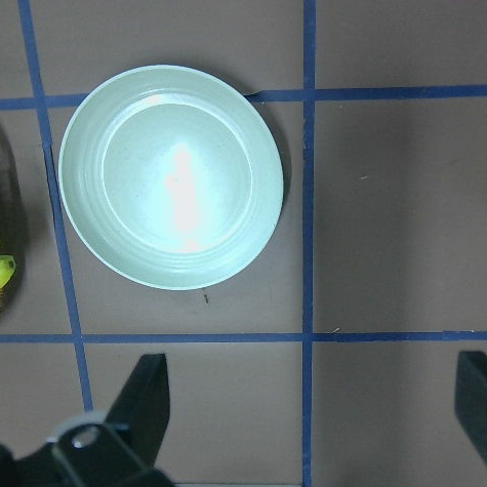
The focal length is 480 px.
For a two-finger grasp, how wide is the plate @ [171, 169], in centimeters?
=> The plate @ [171, 169]: about 19.5 cm.
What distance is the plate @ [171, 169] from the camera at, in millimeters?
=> Roughly 433 mm from the viewpoint.
